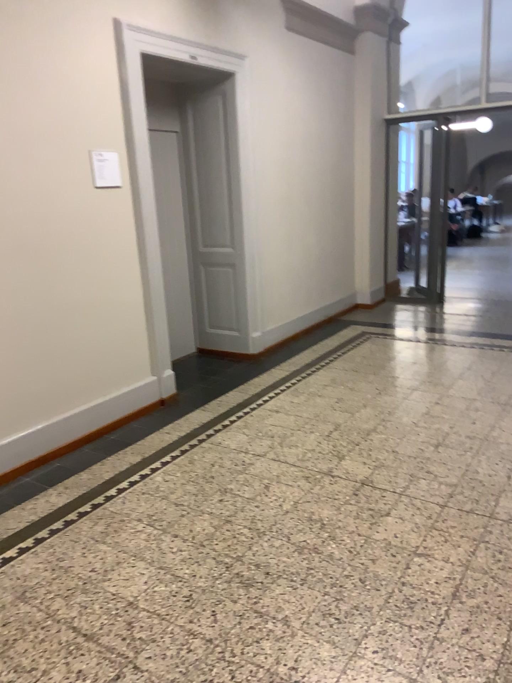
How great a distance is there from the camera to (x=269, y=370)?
4.61m

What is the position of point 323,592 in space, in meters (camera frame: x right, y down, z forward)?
(0.25, 0.96, 2.10)

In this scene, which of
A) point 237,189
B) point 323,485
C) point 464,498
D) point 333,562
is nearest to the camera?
point 333,562

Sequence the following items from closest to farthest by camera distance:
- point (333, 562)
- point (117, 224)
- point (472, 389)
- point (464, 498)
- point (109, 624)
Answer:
point (109, 624), point (333, 562), point (464, 498), point (117, 224), point (472, 389)

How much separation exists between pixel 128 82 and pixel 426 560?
3.18m

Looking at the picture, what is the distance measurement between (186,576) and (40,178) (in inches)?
87.4

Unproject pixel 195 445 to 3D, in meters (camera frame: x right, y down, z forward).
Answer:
(-0.36, 0.66, 3.35)

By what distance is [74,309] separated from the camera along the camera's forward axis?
3.41m

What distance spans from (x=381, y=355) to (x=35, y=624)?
3.49 metres

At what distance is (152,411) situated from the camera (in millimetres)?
3943

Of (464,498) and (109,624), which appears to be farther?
(464,498)

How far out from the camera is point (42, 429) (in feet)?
10.8

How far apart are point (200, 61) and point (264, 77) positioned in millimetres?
961

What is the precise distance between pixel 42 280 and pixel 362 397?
2218 millimetres

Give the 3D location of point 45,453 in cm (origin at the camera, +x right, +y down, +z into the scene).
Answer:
(-122, 70, 331)

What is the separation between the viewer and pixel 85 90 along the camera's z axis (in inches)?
131

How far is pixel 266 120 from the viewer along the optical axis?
4988mm

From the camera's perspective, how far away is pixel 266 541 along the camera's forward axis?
242cm

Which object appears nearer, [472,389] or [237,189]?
[472,389]

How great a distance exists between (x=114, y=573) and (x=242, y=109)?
370 centimetres

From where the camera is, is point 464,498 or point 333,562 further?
point 464,498

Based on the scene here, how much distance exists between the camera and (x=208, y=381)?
4.45 meters

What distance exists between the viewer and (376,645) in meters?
1.84
